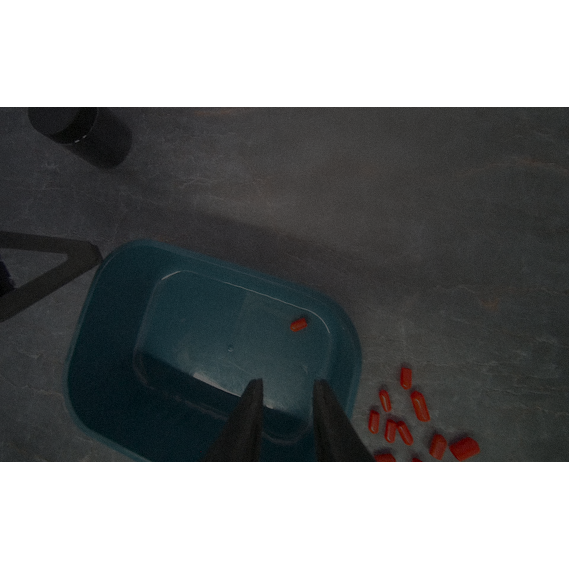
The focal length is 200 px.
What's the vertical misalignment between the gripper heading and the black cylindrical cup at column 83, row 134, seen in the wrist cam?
About 123 mm up.
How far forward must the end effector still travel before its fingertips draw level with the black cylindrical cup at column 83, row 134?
190 mm or so.
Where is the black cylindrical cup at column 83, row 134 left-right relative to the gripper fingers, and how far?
Roughly 218 mm left for the black cylindrical cup at column 83, row 134.
